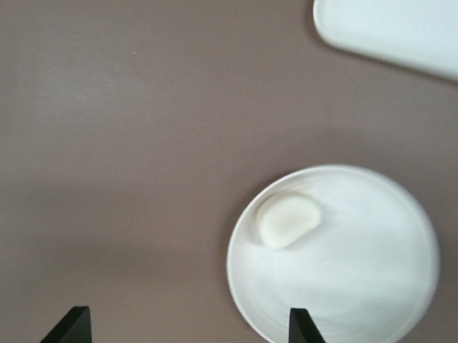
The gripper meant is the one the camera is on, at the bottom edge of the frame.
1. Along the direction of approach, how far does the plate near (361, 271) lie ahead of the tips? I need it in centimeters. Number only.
19
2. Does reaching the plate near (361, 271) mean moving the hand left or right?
right
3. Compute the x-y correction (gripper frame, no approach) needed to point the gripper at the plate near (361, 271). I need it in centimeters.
17 to the right and 3 down
